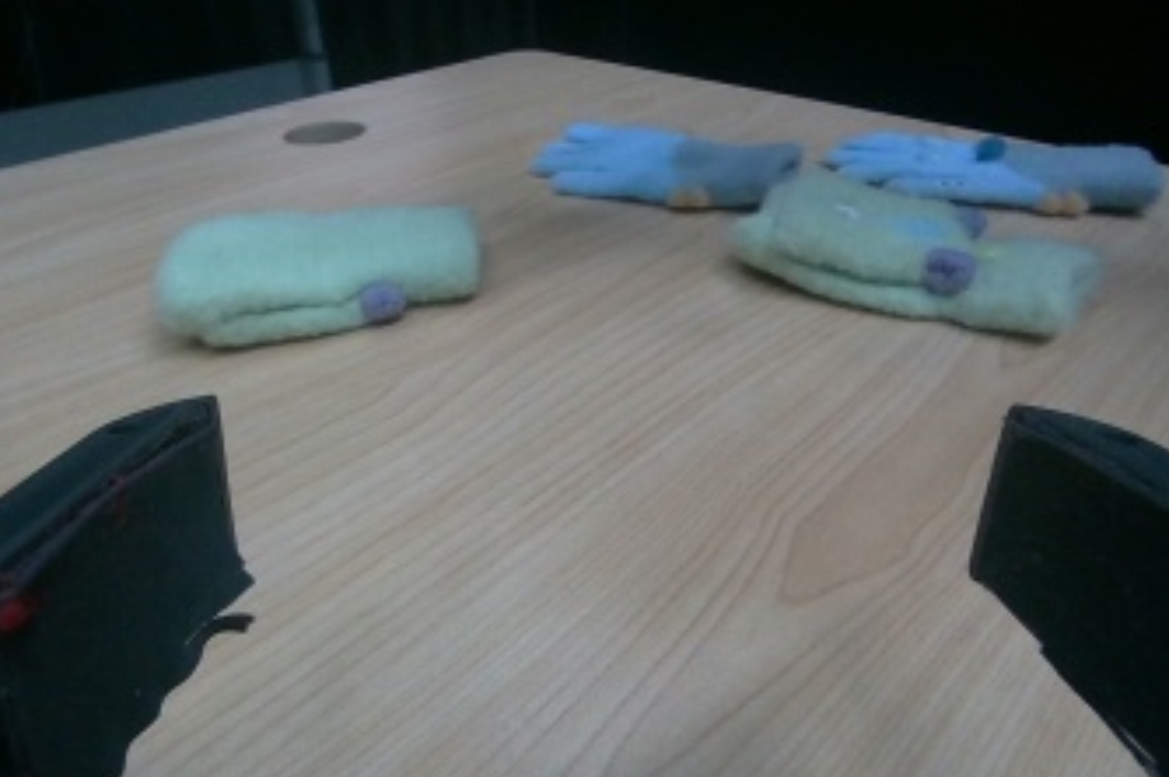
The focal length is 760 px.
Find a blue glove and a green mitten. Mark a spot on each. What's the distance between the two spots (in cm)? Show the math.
Blue glove: at (1048, 180), depth ≈ 33.1 cm
Green mitten: at (267, 274), depth ≈ 25.6 cm
Offset in the image plane ≈ 32.1 cm
Depth offset = 33.1 − 25.6 = 7.5 cm
Total distance = √(offset in the image plane² + depth offset²) = √(32.1² + 7.5²) = 33.0 cm
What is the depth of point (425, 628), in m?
0.161
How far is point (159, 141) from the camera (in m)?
0.463
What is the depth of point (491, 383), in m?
0.236
